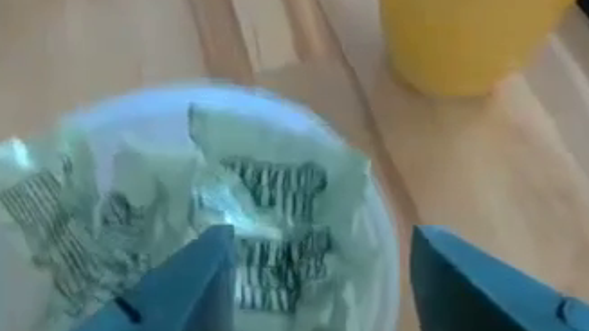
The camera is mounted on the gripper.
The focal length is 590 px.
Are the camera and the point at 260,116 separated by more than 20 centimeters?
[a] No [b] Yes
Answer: a
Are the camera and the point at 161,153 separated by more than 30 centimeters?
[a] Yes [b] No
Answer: b
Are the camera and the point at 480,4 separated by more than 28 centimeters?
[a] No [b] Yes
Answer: a
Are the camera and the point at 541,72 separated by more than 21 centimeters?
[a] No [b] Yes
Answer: b
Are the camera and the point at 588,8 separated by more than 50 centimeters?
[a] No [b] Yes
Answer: a
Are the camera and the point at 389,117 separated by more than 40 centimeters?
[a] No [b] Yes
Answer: a
